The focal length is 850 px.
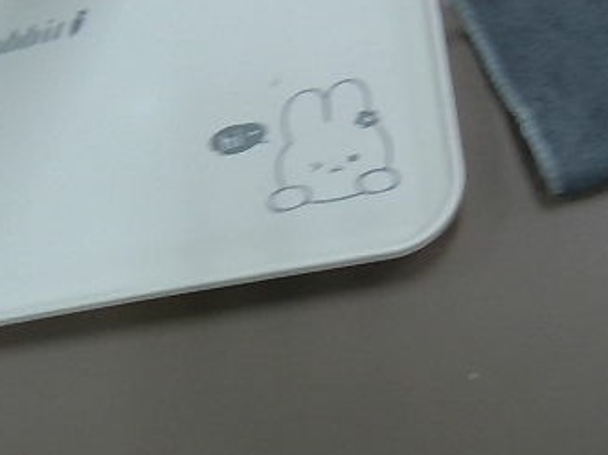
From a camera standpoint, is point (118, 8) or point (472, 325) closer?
point (472, 325)

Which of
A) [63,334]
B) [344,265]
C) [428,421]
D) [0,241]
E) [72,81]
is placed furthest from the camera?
[72,81]

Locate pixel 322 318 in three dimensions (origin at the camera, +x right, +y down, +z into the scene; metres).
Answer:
(0.008, 0.038, 0.355)

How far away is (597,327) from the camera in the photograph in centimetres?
31.6

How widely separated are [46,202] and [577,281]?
25.7cm

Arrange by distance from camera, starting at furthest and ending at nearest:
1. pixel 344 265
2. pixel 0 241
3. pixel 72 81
pixel 72 81
pixel 0 241
pixel 344 265

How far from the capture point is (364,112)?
0.39 metres

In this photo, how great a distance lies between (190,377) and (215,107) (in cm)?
13.5

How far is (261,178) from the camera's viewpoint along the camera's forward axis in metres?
0.39

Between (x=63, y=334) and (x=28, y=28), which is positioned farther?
(x=28, y=28)

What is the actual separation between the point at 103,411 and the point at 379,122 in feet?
0.58

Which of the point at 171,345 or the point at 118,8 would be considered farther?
the point at 118,8

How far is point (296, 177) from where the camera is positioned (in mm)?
387

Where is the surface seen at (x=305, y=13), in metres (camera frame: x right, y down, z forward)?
(0.001, -0.105, 0.426)

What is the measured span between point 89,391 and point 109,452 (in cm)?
3.0

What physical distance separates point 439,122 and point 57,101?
206mm

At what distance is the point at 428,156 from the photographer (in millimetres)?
368

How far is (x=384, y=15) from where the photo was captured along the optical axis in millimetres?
409

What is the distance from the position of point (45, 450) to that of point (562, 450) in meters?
0.22

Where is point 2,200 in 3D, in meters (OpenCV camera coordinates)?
(-0.151, -0.013, 0.439)

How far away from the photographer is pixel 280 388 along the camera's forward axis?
0.35 metres

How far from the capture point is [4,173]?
44.6cm

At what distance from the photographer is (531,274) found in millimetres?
333
